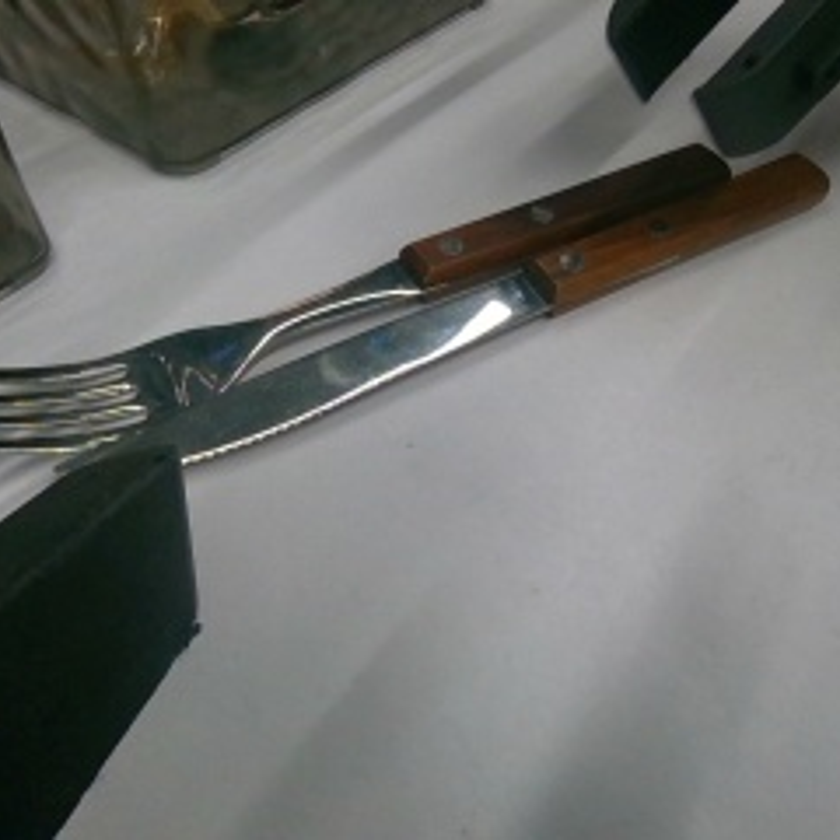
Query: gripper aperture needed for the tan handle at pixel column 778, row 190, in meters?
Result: 0.015 m
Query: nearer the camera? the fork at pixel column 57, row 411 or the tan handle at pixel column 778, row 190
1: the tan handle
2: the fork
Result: 2
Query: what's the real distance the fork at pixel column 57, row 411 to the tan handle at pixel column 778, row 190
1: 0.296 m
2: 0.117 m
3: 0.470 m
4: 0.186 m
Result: 4
